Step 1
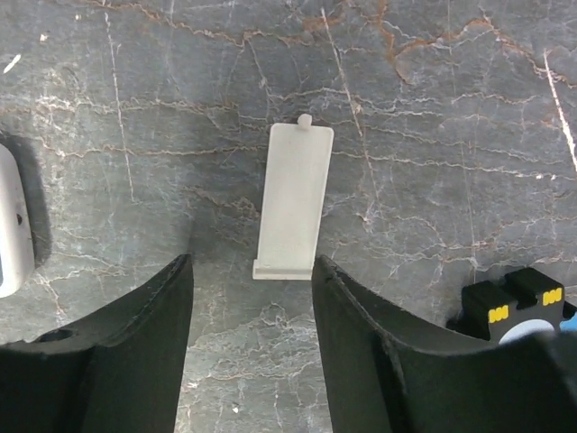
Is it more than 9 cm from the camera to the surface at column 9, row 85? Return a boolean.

True

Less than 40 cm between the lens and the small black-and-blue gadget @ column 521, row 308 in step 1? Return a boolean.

True

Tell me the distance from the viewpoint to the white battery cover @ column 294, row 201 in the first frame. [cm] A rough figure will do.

Approximately 15 cm.

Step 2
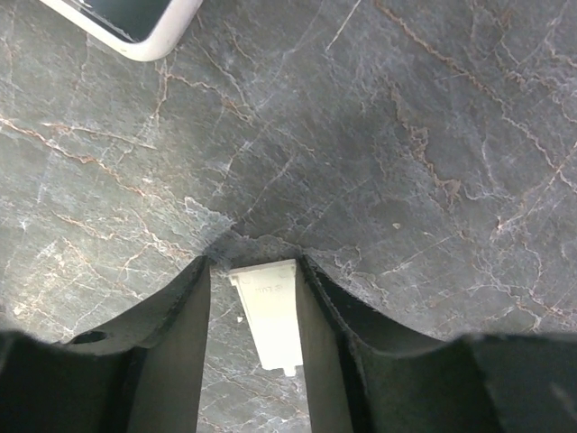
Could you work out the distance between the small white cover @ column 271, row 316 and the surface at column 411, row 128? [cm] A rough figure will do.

Approximately 9 cm.

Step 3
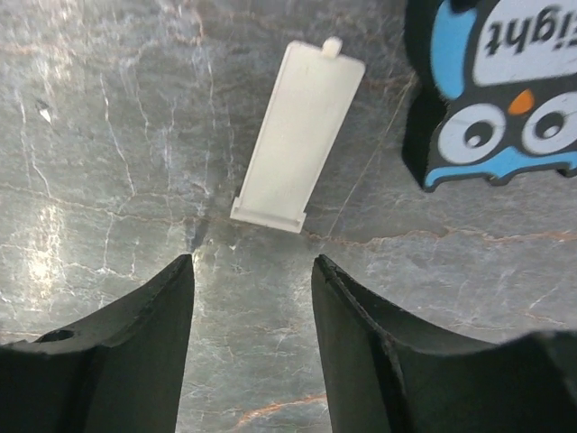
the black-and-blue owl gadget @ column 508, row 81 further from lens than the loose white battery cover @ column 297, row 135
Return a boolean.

False

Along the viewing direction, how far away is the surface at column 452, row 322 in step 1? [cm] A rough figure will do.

Approximately 19 cm.

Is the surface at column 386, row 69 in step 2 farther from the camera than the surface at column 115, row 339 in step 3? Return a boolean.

True

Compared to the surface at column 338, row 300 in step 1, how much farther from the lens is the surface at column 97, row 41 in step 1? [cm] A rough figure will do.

Approximately 2 cm.

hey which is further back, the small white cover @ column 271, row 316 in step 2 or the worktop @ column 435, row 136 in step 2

The small white cover.

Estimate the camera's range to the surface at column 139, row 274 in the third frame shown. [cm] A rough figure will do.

Approximately 16 cm.

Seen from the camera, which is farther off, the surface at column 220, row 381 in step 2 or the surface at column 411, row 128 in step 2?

The surface at column 220, row 381 in step 2.

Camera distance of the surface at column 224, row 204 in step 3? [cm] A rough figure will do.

Approximately 14 cm.

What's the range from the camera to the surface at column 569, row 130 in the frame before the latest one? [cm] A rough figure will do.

Approximately 13 cm.

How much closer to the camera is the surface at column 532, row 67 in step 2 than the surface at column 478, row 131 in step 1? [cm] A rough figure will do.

4 cm.

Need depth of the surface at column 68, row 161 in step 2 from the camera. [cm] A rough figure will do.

Approximately 12 cm.

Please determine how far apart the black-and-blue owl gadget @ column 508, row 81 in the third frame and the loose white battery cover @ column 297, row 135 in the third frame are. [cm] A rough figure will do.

Approximately 6 cm.

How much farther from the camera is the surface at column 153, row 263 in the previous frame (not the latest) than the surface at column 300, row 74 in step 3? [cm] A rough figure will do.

3 cm.

